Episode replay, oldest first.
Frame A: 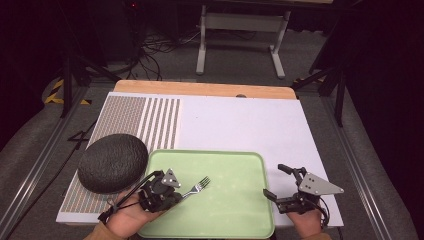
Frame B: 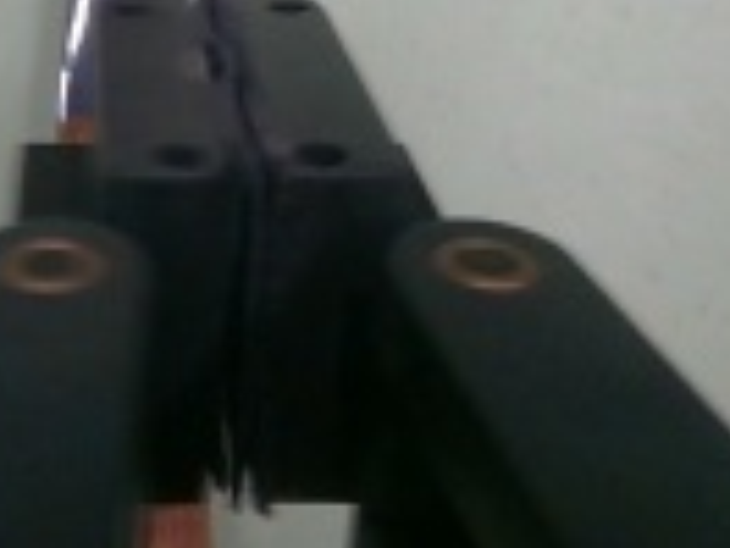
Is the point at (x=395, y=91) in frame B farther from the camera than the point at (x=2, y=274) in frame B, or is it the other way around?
the point at (x=395, y=91) in frame B
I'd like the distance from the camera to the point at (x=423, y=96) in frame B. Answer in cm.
around 14.2 centimeters
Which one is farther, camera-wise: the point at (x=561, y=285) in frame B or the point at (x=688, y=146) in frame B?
the point at (x=688, y=146) in frame B
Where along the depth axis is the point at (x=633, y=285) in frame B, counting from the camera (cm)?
around 14.8 centimeters
